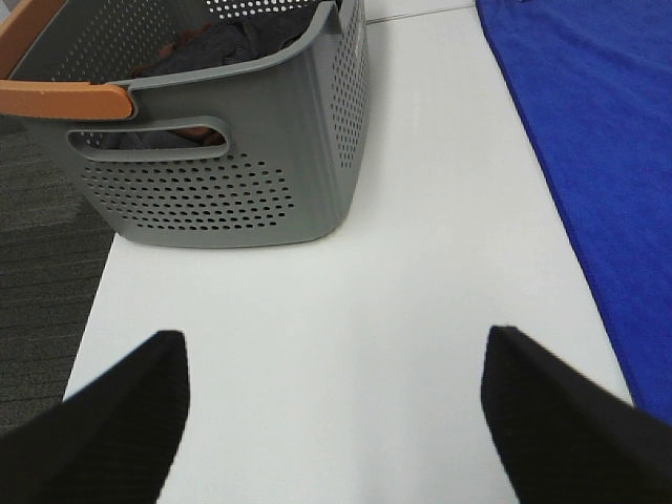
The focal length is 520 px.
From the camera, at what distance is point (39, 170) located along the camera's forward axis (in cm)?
171.0

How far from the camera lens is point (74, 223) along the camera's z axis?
4.984ft

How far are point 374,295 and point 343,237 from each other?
0.067 meters

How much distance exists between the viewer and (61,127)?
1.182 feet

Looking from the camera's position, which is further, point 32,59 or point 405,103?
point 405,103

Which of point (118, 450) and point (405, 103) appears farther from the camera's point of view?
point (405, 103)

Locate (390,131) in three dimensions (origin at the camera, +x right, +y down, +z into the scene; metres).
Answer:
(0.058, -0.101, 0.539)

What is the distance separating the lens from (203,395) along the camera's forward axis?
0.388m

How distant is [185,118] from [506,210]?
27.6 centimetres

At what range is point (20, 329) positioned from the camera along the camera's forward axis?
4.274ft

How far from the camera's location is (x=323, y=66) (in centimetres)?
35.8

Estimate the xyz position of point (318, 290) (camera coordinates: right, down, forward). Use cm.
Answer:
(-1.3, 5.1, 43.0)

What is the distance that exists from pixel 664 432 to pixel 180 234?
1.404ft

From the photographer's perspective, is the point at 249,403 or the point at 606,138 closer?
the point at 249,403

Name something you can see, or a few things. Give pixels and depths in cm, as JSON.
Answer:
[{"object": "orange handle", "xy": [65, 99], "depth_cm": 33.1}]

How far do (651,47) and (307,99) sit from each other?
424mm

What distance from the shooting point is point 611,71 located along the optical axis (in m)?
0.540

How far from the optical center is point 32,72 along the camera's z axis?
0.416 m
